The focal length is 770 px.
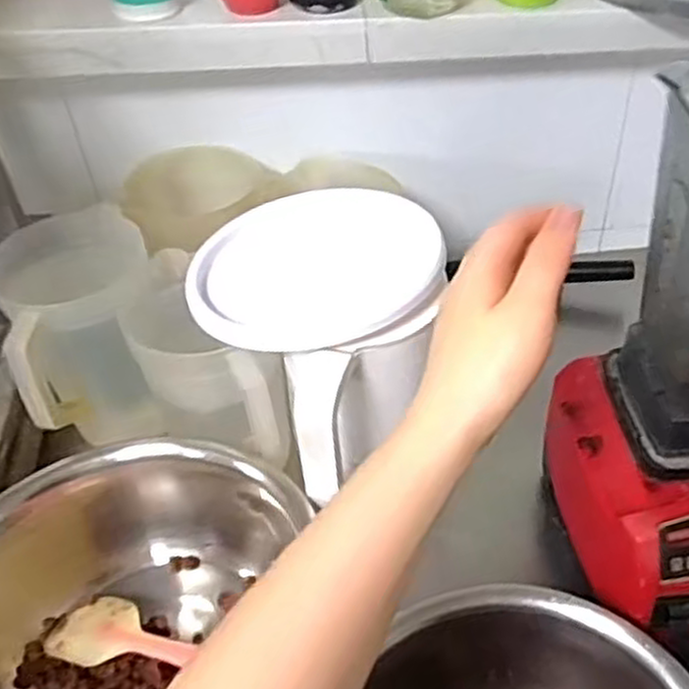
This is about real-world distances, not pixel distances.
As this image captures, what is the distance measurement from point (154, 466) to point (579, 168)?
0.63 meters

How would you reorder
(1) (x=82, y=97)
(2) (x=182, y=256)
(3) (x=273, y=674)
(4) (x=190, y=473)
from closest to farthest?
(3) (x=273, y=674) → (4) (x=190, y=473) → (2) (x=182, y=256) → (1) (x=82, y=97)

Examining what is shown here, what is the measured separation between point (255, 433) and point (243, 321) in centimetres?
9.7

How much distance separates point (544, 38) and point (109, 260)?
0.48 meters

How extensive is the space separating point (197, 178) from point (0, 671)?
0.49m

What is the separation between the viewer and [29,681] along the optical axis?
0.68 m

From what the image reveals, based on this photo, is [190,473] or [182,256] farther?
[182,256]

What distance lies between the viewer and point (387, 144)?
0.99 meters

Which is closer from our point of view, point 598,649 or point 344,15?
point 598,649

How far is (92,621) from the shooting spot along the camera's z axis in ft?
2.25

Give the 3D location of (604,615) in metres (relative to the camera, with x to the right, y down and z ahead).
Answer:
(0.185, 0.193, 0.536)

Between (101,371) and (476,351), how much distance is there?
499mm

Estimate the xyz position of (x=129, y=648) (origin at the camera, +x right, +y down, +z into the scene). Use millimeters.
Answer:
(-160, 232, 649)

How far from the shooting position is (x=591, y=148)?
0.92m

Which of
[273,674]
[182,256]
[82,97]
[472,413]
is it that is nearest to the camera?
[273,674]

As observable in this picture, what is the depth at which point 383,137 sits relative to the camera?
98.5 cm

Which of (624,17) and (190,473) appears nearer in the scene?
(190,473)

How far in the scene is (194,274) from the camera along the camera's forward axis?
26.22 inches

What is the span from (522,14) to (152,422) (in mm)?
538

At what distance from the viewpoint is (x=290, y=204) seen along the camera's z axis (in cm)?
72.0

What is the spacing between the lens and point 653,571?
524mm

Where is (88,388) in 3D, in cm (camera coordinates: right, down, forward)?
(-23.8, 3.9, 79.9)

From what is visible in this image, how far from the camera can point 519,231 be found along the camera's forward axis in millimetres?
377
